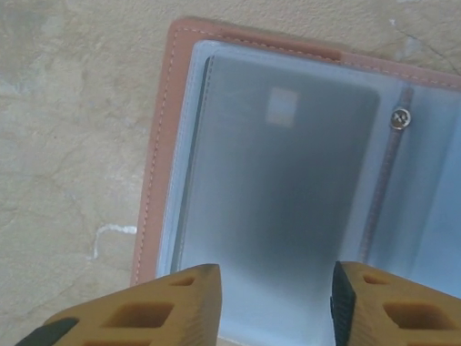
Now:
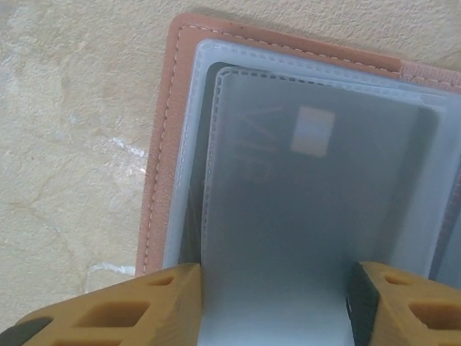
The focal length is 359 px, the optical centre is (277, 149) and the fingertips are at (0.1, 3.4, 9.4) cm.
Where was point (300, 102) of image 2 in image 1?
[272, 84]
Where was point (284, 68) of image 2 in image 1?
[253, 59]
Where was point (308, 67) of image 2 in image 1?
[272, 58]
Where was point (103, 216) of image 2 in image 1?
[111, 184]
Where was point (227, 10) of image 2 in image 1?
[211, 17]
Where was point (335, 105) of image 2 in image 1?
[298, 86]
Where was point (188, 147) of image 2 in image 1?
[186, 124]
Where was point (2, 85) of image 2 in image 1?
[33, 78]
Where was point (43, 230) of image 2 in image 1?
[61, 198]
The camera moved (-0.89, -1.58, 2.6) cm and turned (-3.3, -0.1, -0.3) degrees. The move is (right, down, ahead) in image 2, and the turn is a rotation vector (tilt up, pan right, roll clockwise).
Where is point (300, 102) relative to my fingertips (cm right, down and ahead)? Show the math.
Match in image 1: (272, 84)
Lens distortion: small
Corrected for the turn = (272, 84) rotated by (3.3, 0.1, 0.3) degrees = (273, 62)
Parallax in y = 62 - 102 = -40 px
Pixels from centre = 62 - 149 = -87 px
Depth = (focal length * move down - pixels from centre * move ahead) / parallax = (359 * (-1.58) - (-87) * 2.6) / (-40) = (-567.22 - (-226.2)) / (-40) = -341.02 / (-40) = 8.5 cm
Right of the camera = (x - centre x) * depth / focal length = (300 - 277) * 8.5 / 359 = 0.5 cm
Down from the camera = (y - centre y) * depth / focal length = (102 - 149) * 8.5 / 359 = -1.1 cm
From the fingertips = (right, down, depth) - fingertips = (0.5, -1.1, 8.5) - (0.1, 3.4, 9.4) = (0.4, -4.5, -0.9) cm
Would the fingertips close on that exact spot? no
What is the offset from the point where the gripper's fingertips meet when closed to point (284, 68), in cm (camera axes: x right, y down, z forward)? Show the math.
Match in image 1: (253, 59)
Lens distortion: small
Corrected for the turn = (253, 59) rotated by (3.3, 0.1, 0.3) degrees = (254, 37)
Parallax in y = 37 - 68 = -31 px
Pixels from centre = 37 - 149 = -112 px
Depth = (focal length * move down - pixels from centre * move ahead) / parallax = (359 * (-1.58) - (-112) * 2.6) / (-31) = (-567.22 - (-291.2)) / (-31) = -276.02 / (-31) = 8.9 cm
Right of the camera = (x - centre x) * depth / focal length = (284 - 277) * 8.9 / 359 = 0.2 cm
Down from the camera = (y - centre y) * depth / focal length = (68 - 149) * 8.9 / 359 = -2.0 cm
From the fingertips = (right, down, depth) - fingertips = (0.2, -2.0, 8.9) - (0.1, 3.4, 9.4) = (0.1, -5.4, -0.5) cm
Would the fingertips close on that exact spot? no
